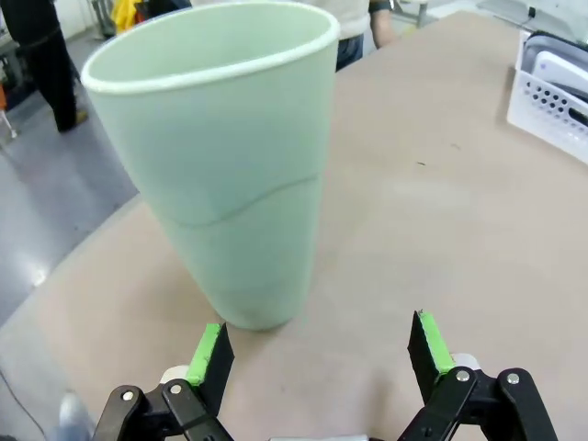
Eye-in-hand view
Query: Depth of the point at [436, 118] from the viewer? Reply in plain English.
Result: From where the picture was taken, the point at [436, 118] is about 0.344 m away.
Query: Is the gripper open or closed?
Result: The gripper is open, with a wide gap between its two fingers.
Query: How far is the cup at [231, 175] from me, looking through this camera? Reply in plain English.
Result: The distance from the camera to the cup at [231, 175] is 0.093 m.
Query: Can you measure the point at [444, 276] to the cup at [231, 175]? Reply in plain English.
Result: distance from the point at [444, 276] to the cup at [231, 175] is roughly 0.181 m
Query: Give me the direct distance from the point at [360, 265] to the point at [209, 225]. Reply in plain English.
Result: The segment joining the point at [360, 265] and the point at [209, 225] has a length of 0.141 m.
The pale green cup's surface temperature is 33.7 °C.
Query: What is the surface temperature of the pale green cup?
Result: The surface temperature of the pale green cup is 33.7 °C.
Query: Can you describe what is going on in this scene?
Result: A pale green cup stands on a beige tabletop in front of a black gripper with bright green pads on its fingers. A white basket holding some items sits at the right edge of the table. People can be partly seen in the background, on a shiny grey floor and by the far side of the table.
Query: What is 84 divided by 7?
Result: It is 12
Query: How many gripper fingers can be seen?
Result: Two fingers
